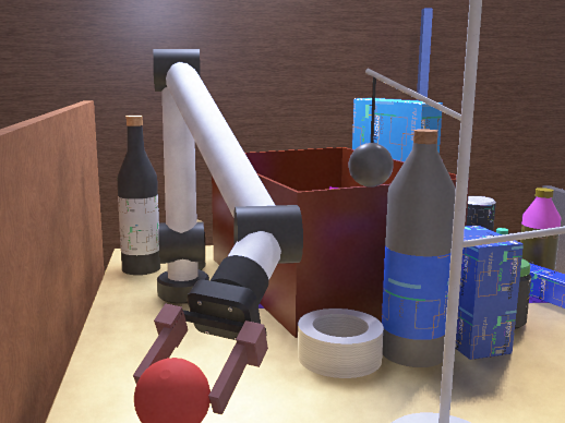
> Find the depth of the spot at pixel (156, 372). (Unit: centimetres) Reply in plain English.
Looks like 52.9 cm.
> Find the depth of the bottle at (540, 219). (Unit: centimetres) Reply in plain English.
Looks like 112.6 cm.
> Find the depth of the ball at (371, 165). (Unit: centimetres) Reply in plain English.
Looks like 57.3 cm.
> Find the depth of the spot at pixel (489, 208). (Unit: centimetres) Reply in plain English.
Looks like 129.7 cm.
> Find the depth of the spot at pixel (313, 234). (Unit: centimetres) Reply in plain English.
Looks like 87.4 cm.
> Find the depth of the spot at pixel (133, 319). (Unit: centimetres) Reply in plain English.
Looks like 95.3 cm.
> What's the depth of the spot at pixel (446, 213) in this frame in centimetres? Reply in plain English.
77.7 cm or so.
